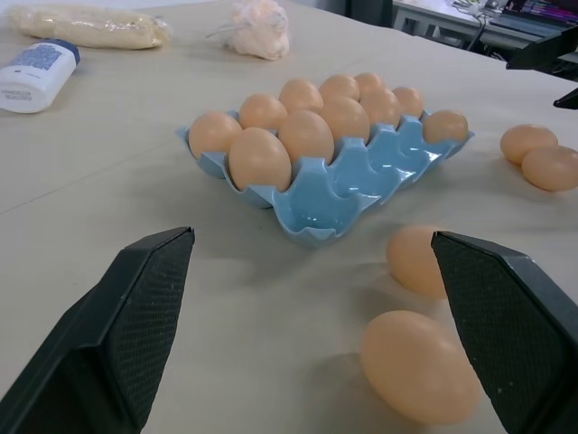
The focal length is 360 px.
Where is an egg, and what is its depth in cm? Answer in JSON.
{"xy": [416, 365], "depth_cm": 13.4}
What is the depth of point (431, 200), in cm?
28.9
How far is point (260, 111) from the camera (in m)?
0.263
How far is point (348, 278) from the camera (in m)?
0.209
